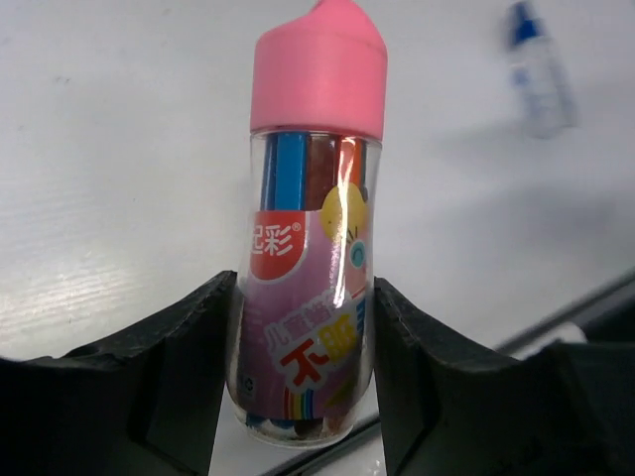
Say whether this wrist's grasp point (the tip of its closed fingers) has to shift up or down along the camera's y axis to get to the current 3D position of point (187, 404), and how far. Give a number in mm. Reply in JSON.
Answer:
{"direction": "down", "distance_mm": 24}

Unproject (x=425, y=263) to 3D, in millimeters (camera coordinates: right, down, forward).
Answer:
(81, 16, 293)

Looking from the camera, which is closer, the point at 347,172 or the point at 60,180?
the point at 347,172

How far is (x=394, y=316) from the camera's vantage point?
10.2 centimetres

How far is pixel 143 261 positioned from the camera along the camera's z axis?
21.1 centimetres

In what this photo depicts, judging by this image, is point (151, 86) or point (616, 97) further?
point (616, 97)

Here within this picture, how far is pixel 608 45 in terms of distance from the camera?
493 mm

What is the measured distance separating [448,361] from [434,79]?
0.327 m

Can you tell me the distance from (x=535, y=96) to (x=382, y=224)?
0.832 ft

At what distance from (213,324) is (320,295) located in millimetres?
36

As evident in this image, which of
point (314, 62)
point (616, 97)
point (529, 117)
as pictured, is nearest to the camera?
point (314, 62)

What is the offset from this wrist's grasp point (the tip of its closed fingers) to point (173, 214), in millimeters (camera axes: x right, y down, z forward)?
(-77, -32, 74)

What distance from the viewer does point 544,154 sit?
15.19 inches

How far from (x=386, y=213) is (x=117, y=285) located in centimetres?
18.2

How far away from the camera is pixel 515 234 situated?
34.2 cm

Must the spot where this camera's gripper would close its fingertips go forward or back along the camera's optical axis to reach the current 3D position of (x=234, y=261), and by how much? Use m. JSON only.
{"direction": "forward", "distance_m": 0.083}

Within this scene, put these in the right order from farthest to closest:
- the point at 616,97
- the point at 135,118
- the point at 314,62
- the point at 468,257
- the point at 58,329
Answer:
the point at 616,97, the point at 468,257, the point at 135,118, the point at 58,329, the point at 314,62

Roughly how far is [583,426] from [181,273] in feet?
0.688

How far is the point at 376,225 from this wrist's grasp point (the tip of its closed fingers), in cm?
14.4

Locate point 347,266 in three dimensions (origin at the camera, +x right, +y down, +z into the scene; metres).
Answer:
(0.009, 0.007, 0.112)

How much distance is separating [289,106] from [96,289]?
153mm

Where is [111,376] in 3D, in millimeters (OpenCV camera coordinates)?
(-33, 21, 61)

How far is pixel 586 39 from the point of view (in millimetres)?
472

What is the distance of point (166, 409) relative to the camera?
0.271 ft

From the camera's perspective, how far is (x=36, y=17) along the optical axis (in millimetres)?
214

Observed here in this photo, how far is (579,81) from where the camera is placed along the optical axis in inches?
17.51

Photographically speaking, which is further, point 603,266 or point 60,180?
point 603,266
